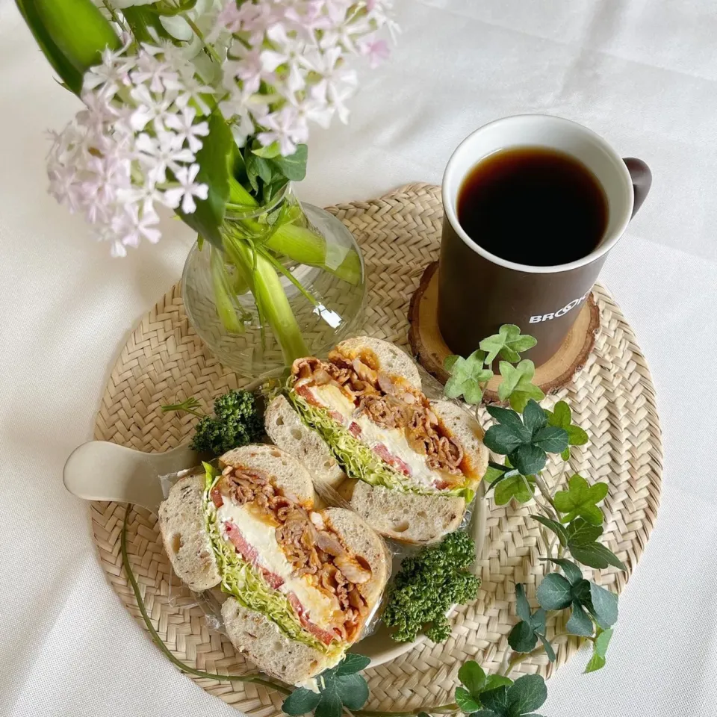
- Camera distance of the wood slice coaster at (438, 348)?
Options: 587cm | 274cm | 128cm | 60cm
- 60cm
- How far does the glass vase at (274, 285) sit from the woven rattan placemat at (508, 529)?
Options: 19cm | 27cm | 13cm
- 19cm
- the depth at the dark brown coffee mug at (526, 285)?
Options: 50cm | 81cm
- 50cm
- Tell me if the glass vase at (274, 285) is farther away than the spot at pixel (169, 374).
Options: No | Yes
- No
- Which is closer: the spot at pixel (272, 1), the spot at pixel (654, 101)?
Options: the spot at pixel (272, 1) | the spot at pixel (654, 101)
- the spot at pixel (272, 1)
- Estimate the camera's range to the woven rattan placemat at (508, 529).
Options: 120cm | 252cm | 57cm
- 57cm
